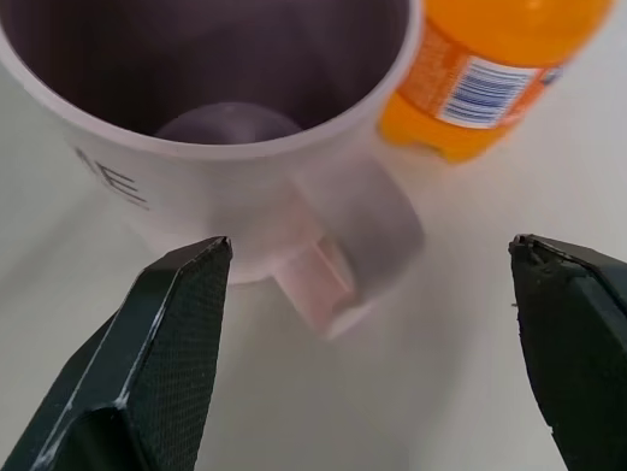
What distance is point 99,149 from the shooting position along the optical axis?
82 millimetres

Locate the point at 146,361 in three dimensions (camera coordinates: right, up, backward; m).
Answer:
(-0.021, -0.016, -0.062)

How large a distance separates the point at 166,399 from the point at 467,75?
0.433 ft

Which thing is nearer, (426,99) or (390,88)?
(390,88)

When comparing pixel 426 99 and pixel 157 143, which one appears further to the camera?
pixel 426 99

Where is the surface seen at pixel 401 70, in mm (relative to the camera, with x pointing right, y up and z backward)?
(17, 32, -90)

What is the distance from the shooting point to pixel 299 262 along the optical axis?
13.8 cm

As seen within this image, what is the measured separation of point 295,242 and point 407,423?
0.206ft

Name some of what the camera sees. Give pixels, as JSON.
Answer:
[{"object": "white mug", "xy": [189, 69]}]

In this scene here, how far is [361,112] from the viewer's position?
0.087 m

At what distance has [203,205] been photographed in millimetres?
96

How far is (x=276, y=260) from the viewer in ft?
0.457

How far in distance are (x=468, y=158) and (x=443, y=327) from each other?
7.0 cm

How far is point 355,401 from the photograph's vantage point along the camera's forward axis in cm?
14.0

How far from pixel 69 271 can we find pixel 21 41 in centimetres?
7.6

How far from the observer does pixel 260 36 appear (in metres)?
0.139

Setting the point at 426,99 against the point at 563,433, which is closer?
the point at 563,433

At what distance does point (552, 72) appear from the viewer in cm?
15.3
